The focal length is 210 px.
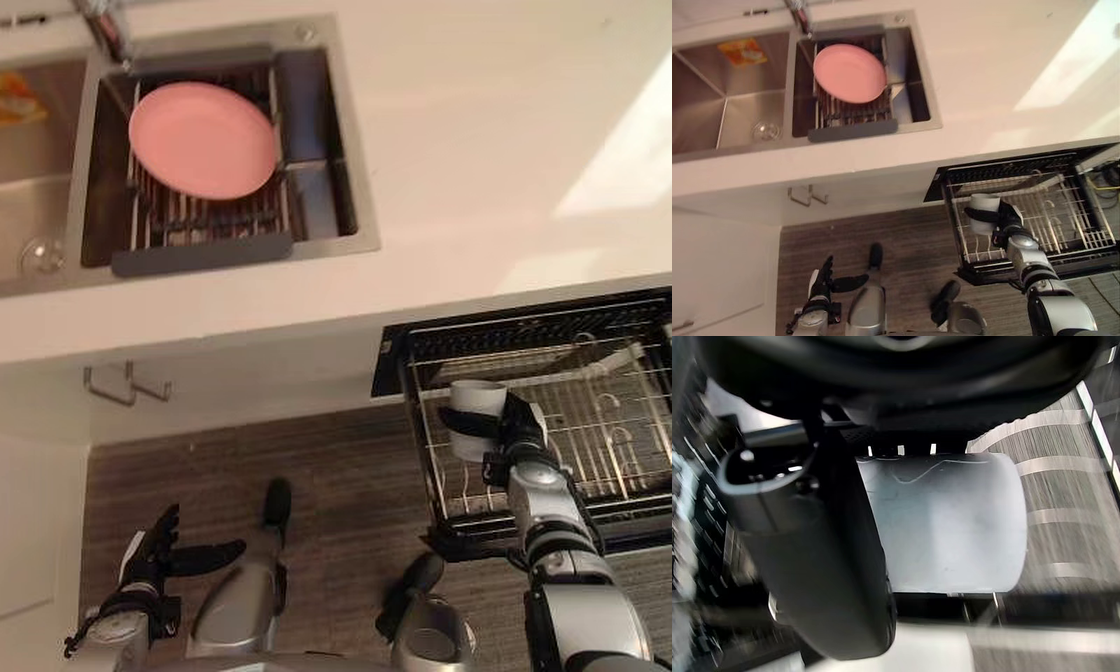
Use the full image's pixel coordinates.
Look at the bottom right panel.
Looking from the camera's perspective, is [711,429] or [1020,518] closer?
[1020,518]

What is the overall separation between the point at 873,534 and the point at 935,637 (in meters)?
0.12

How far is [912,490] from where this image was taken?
0.08 meters

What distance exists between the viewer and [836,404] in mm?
52

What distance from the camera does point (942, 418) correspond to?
0.191 feet

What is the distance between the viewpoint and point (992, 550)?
0.262 ft

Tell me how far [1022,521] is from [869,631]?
6.5cm

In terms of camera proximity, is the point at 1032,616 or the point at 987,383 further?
the point at 1032,616

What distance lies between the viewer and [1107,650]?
0.357ft

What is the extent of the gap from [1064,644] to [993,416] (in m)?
0.14

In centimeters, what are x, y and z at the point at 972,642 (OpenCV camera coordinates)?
(4.6, 8.7, 13.5)

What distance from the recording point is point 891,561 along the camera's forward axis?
8.3 centimetres

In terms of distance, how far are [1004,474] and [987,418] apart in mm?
25

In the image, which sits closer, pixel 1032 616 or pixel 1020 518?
pixel 1020 518

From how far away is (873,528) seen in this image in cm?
6.9

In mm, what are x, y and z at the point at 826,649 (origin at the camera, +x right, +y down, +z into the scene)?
(-24, 47, 69)

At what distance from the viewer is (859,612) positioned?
6.1 cm

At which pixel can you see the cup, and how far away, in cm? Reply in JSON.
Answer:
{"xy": [952, 521], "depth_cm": 8.0}
